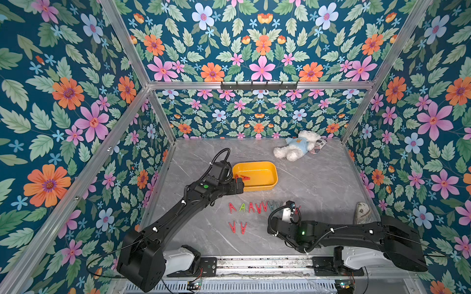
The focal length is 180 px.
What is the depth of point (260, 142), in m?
1.23
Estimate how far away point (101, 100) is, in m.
0.69
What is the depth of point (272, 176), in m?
1.03
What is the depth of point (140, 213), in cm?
92.8
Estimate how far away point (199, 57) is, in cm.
85.0
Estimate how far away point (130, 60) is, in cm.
83.0
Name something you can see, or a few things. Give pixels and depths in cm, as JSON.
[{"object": "red clothespin row", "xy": [231, 206], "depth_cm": 91.9}, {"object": "black hook rail", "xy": [237, 86], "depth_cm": 93.8}, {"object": "patterned pouch near bear", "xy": [320, 143], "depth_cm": 115.9}, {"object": "white teddy bear blue shirt", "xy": [296, 147], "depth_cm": 108.0}]
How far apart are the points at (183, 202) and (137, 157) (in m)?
0.57
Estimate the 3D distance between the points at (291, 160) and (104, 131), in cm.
86.9
